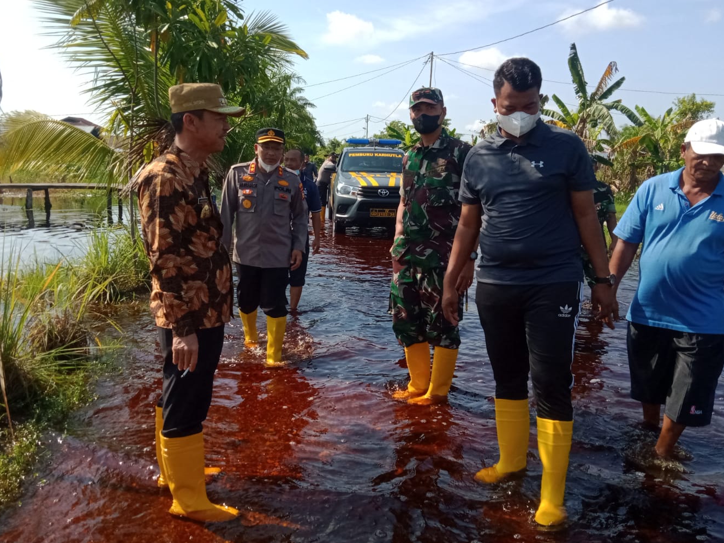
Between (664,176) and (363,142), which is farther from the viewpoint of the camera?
(363,142)

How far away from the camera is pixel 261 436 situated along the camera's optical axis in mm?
3966

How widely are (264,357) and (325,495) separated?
100 inches

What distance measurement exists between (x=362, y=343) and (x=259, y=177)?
2.02 m

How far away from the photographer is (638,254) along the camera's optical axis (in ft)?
42.7

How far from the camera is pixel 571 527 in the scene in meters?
2.96

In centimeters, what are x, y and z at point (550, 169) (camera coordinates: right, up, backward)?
(87, 47, -284)

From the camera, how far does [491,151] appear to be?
3054mm

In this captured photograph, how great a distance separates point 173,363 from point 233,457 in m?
1.07

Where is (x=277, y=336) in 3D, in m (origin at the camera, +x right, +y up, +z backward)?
(-0.75, -0.57, -5.34)

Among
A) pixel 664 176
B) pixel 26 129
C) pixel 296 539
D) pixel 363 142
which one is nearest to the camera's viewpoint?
pixel 296 539

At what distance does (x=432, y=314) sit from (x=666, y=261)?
5.12 feet

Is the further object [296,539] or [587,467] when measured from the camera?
[587,467]

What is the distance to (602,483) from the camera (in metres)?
3.39

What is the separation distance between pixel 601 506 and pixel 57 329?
4330 mm

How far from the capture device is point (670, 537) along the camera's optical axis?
2.90m

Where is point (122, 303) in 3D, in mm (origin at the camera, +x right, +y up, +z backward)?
(-2963, -393, -7460)

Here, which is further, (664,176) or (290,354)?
(290,354)

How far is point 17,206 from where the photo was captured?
26.6 meters

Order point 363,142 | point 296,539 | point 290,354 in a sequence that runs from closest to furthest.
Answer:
point 296,539, point 290,354, point 363,142

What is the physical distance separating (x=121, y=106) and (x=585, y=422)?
6.98 meters

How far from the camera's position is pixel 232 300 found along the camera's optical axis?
2989 millimetres

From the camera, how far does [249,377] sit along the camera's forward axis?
508 centimetres
